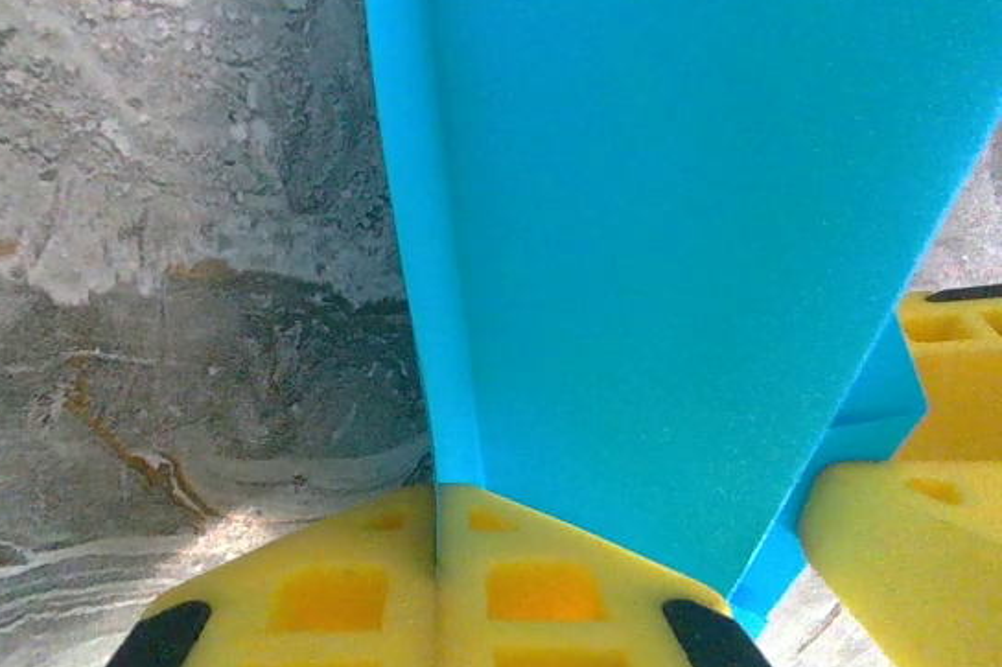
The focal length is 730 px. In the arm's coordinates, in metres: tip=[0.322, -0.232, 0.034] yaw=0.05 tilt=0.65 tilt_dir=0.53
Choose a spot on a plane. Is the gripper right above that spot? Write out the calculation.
Plane: pixel (689, 181)
Where the gripper would land: (362, 473)
Error right in the image ≈ 0.023 m
Error up in the image ≈ 0.045 m
Image right, in the arm's axes = (cos(yaw), sin(yaw)) = (cos(0.05), sin(0.05)) = (0.999, 0.050)
Image up, in the arm's axes = (-sin(yaw), cos(yaw)) = (-0.050, 0.999)
Move = error right * image right + error up * image up = 0.023 * (0.999, 0.050) + 0.045 * (-0.050, 0.999) = (0.021, 0.046) m
Goal = tip + move = (0.322, -0.232) + (0.021, 0.046) = (0.343, -0.186) m
Distance to move = sqrt(0.021^2 + 0.046^2) = 0.051 m
Lined up (within 0.02 m)? 0.051 >= 0.02, so no
